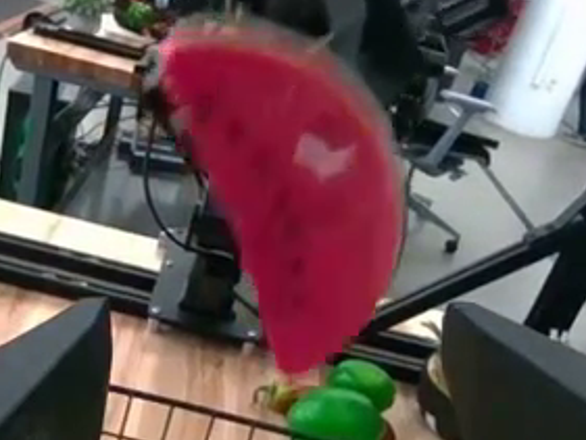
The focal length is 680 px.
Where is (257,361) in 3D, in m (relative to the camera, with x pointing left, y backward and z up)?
(0.039, -0.718, -0.150)

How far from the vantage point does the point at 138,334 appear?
0.700 metres

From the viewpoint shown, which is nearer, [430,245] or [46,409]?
[46,409]

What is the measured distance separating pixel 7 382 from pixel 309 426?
551 mm

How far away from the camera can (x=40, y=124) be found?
1867 mm

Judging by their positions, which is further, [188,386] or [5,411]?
[188,386]

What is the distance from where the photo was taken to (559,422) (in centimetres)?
7.8

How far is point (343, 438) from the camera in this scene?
0.595 m

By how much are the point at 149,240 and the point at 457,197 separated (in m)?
3.236

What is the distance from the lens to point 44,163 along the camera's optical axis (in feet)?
6.475

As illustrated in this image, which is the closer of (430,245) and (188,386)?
(188,386)

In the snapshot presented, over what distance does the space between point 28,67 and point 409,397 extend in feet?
4.317

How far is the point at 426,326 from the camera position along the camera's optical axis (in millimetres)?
809

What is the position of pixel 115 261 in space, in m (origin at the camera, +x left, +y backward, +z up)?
(0.211, -0.785, -0.049)

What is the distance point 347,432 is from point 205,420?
130 millimetres

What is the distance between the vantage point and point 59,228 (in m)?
0.820

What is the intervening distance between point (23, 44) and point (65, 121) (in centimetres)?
47.0

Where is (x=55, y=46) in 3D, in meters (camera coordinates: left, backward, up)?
(0.602, -1.655, 0.438)

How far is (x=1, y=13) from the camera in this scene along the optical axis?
15.887 ft

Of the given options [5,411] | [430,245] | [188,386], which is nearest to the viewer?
[5,411]

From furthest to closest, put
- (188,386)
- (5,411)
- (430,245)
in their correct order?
1. (430,245)
2. (188,386)
3. (5,411)

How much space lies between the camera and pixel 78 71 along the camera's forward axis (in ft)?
5.333

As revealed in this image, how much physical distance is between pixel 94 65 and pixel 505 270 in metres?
1.223
